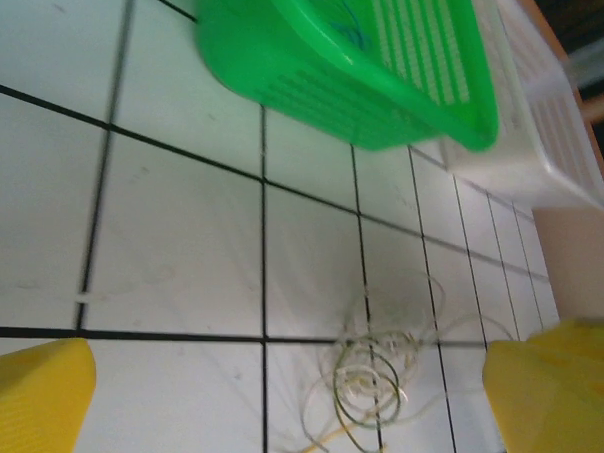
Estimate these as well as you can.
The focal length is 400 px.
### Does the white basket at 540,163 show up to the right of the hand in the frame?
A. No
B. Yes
B.

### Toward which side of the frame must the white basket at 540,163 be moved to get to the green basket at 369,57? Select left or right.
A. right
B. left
B.

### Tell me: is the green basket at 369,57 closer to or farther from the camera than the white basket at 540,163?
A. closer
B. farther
A.

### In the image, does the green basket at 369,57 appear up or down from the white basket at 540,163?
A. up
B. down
A.

